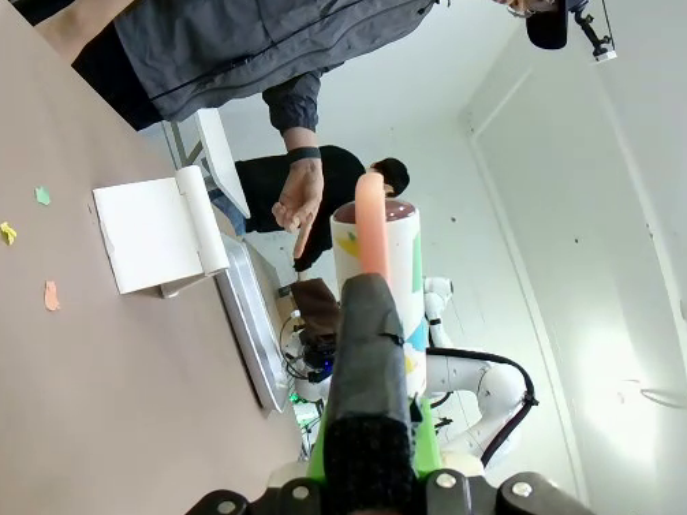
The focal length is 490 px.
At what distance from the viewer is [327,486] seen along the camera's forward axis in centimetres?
10.1

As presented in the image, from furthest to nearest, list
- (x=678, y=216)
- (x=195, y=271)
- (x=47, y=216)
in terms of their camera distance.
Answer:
(x=678, y=216) → (x=195, y=271) → (x=47, y=216)

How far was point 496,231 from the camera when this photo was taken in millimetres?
4288

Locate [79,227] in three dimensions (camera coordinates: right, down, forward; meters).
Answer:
(-0.216, -0.029, 0.367)

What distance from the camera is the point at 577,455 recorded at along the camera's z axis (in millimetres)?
3748

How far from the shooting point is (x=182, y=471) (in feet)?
1.301

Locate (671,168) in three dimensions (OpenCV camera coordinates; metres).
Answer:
(1.522, -0.449, 1.933)

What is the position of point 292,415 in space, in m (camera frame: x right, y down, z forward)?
(-0.125, 0.387, 1.160)

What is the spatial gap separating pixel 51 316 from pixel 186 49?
0.514 meters

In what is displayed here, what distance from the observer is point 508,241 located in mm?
4232

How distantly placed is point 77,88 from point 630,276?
2.868m

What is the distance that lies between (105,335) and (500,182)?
13.376 feet

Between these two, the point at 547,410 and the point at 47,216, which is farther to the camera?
the point at 547,410

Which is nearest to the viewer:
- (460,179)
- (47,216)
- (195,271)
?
(47,216)

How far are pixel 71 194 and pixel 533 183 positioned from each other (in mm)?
3550

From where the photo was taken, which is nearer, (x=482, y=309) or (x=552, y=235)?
(x=552, y=235)

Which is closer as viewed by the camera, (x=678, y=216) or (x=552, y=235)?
(x=678, y=216)

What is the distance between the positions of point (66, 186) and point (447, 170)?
167.54 inches

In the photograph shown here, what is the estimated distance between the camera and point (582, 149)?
2.685 m

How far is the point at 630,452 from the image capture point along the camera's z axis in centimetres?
284.6

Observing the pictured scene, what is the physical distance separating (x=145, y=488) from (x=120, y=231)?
0.229 meters

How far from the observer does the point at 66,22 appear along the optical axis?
1.748ft

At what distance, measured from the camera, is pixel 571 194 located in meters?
2.969
